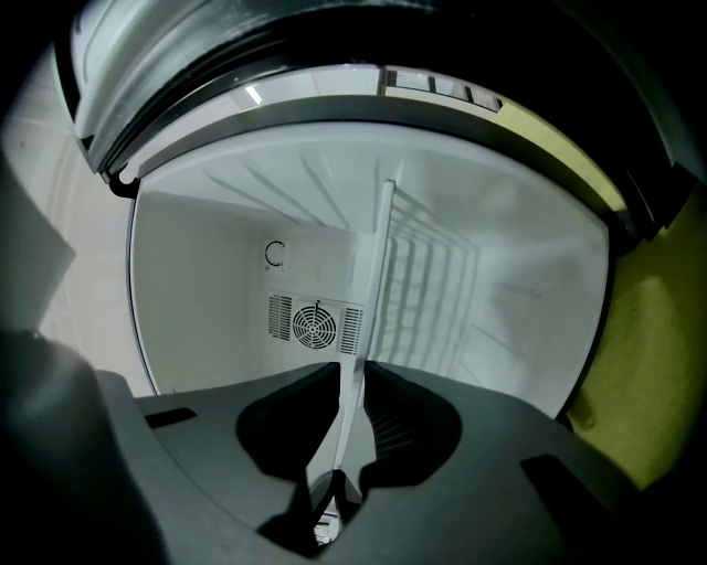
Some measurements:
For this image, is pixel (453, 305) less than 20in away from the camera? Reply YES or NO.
YES.
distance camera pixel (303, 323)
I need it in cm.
Approx. 29.8cm.
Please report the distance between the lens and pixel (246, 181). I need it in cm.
Approx. 10.5cm.
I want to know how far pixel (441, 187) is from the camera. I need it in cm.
Approx. 8.7cm.
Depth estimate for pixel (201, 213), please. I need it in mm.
Approx. 166mm.
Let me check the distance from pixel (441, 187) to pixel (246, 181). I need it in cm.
Approx. 13.8cm.
